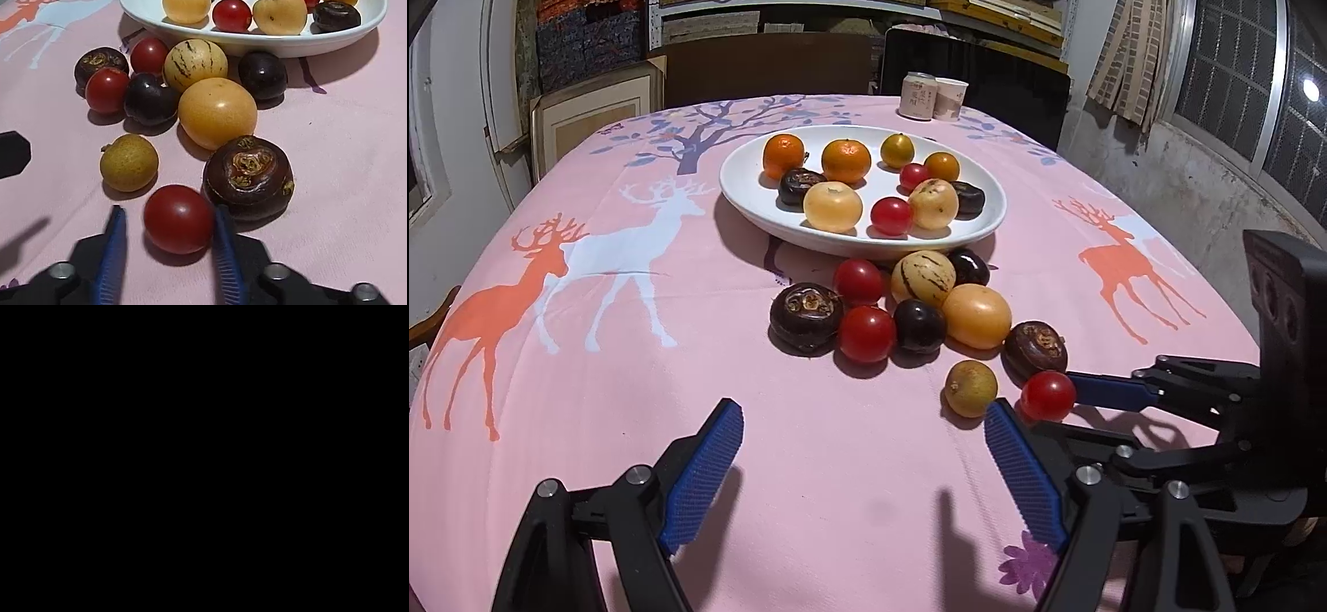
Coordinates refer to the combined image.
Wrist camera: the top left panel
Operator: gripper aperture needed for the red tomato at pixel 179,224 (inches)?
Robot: 1.1 in
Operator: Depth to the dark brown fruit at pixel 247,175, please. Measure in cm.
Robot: 12.7 cm
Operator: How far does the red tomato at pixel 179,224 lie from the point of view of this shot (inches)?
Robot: 4.4 in
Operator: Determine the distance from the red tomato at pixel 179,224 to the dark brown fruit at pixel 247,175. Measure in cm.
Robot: 3.7 cm
